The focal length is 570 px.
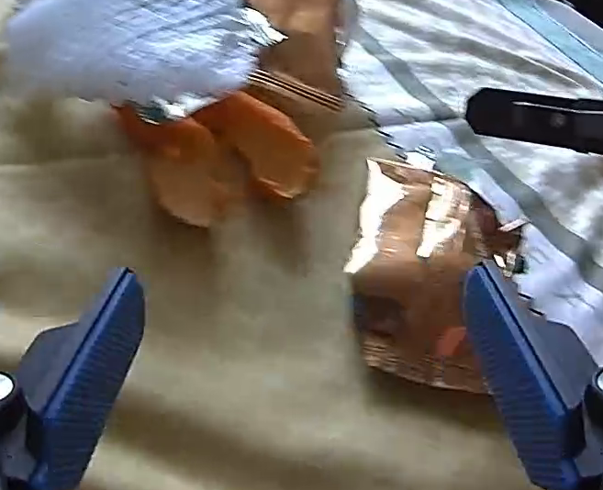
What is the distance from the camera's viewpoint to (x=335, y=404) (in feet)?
0.575

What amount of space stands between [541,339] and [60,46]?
203mm

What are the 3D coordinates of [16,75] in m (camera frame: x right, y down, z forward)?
(-0.125, -0.069, 0.216)

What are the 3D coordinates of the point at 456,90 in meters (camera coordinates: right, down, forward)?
(0.108, -0.104, 0.367)

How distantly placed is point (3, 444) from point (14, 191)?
5.47 inches

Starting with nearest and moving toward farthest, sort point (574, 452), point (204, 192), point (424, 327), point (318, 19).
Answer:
point (574, 452)
point (424, 327)
point (204, 192)
point (318, 19)

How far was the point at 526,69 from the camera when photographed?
17.53 inches

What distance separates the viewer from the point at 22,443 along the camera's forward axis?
74 millimetres

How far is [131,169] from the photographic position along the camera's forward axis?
0.712ft

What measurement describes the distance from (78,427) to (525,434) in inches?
2.85

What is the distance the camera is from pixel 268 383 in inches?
6.79

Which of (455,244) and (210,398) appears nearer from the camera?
(210,398)

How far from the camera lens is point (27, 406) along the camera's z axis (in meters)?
0.078

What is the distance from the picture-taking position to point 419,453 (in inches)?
6.73

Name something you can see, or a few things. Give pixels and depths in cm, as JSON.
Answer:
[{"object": "white paper towel", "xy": [133, 29], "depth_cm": 19.7}, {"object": "brown paper bag", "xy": [307, 29], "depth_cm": 25.8}, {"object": "pale striped cloth", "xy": [482, 48], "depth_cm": 44.1}]

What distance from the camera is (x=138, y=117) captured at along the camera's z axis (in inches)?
8.79

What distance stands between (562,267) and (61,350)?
0.243m

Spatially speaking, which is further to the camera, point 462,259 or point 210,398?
point 462,259
